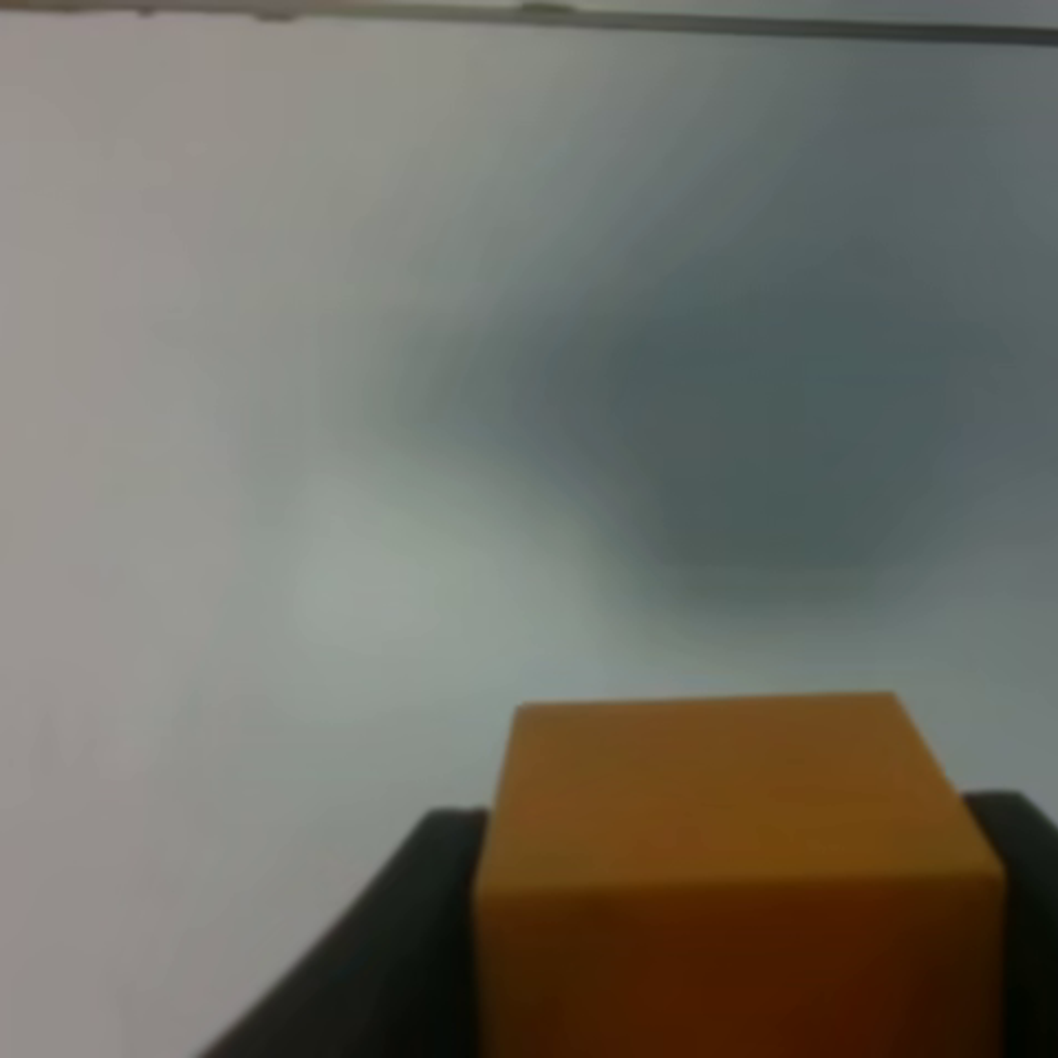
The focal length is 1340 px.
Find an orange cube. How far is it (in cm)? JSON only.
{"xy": [739, 876], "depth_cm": 10.6}
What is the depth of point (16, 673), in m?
0.214
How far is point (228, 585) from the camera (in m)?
0.212
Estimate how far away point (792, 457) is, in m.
0.209
